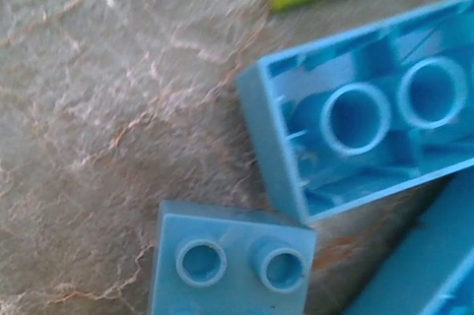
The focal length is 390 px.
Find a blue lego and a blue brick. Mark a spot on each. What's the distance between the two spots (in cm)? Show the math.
Blue lego: pixel (364, 114), depth ≈ 7.4 cm
Blue brick: pixel (432, 309), depth ≈ 8.0 cm
Difference in the image plane ≈ 4.3 cm
Depth difference = 8.0 − 7.4 = 0.6 cm
Total distance = √(difference in the image plane² + depth difference²) = √(4.3² + 0.6²) = 4.3 cm
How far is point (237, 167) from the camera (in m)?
0.09
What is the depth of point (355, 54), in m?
0.09
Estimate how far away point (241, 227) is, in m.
0.07
